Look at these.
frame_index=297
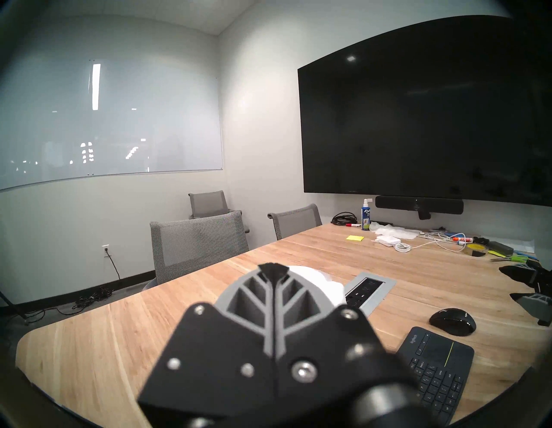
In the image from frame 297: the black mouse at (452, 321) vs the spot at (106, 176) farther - The spot at (106, 176).
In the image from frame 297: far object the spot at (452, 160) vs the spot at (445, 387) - The spot at (452, 160).
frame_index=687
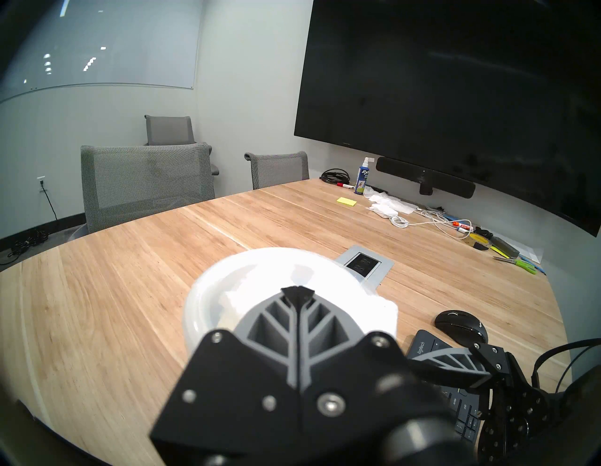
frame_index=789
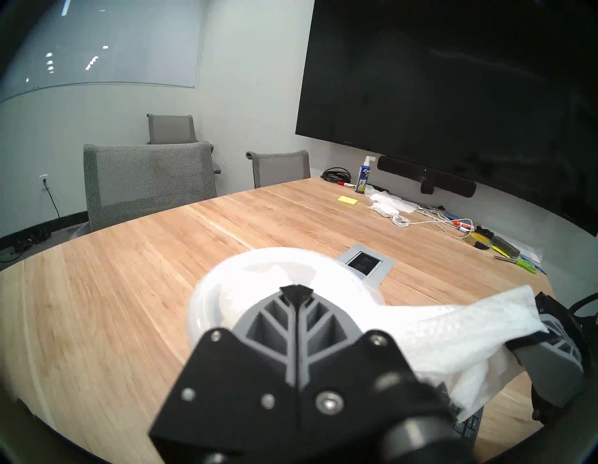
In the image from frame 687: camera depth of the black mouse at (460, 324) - 36.9 centimetres.
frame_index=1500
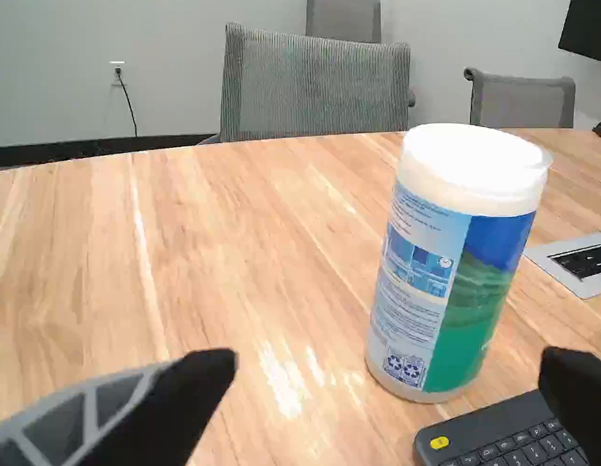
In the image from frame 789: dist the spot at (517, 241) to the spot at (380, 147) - 81.2 centimetres.
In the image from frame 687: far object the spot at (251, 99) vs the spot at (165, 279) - The spot at (251, 99).
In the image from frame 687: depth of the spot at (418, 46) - 86.5 centimetres.
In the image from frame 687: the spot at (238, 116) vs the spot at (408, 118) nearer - The spot at (408, 118).
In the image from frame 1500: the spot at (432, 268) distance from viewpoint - 30.6 centimetres.
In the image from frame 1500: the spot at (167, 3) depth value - 227.0 centimetres.
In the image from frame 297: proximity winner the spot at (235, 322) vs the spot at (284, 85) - The spot at (235, 322).
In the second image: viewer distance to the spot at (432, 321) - 41.9 centimetres.
